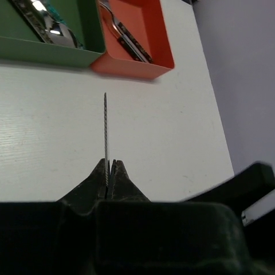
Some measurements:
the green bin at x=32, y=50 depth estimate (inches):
12.2
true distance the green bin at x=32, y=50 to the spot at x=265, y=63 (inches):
24.9
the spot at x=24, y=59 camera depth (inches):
12.9
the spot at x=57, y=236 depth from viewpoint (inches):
1.5
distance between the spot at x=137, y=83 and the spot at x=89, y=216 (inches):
18.3
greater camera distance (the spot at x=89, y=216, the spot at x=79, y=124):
spot at x=79, y=124
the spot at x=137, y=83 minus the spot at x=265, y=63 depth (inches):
-6.9
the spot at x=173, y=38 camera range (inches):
24.7
